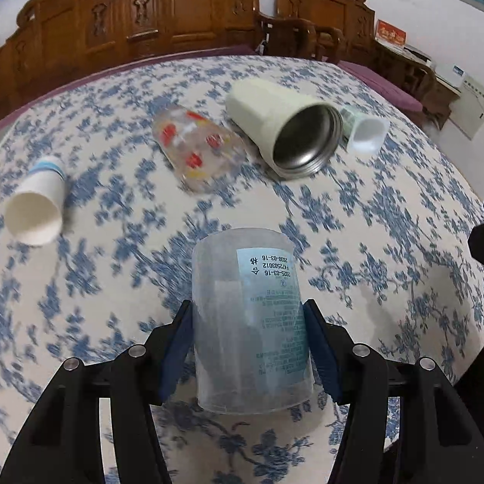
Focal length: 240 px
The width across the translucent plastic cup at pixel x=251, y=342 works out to 0.050 meters.
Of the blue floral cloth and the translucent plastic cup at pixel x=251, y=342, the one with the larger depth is the blue floral cloth.
